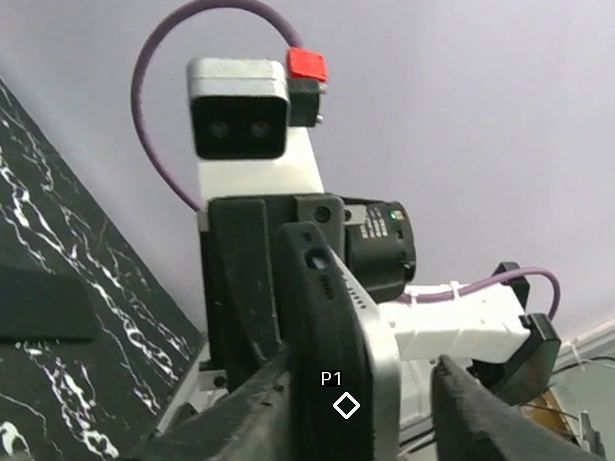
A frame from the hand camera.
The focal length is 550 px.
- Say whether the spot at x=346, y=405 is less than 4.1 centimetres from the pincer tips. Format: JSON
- {"value": true}
